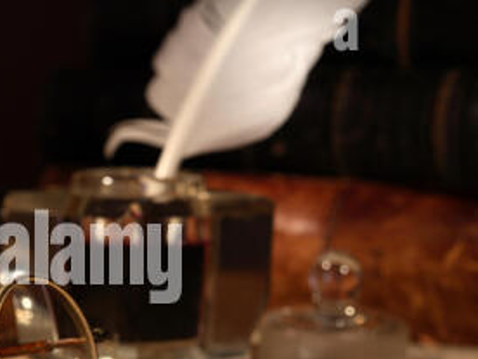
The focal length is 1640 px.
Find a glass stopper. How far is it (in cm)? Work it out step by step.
Pixel: (336, 287)
Edges: (331, 250), (342, 326)
Size in pixels = sqrt((342 - 331)^2 + (326 - 250)^2) = 77 px
Actual size: about 3.0 cm
Depth = focal length * actual size / size in pixels = 1640 * 3.0 / 77 = 63.9 cm
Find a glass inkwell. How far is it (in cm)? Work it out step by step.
Pixel: (155, 273)
Edges: (9, 193), (251, 328)
Size in pixels = sqrt((251 - 9)^2 + (328 - 193)^2) = 277 px
Actual size: about 10.4 cm
Depth = focal length * actual size / size in pixels = 1640 * 10.4 / 277 = 61.6 cm
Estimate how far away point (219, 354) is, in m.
0.63
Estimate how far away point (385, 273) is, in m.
0.69
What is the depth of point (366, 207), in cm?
70.9
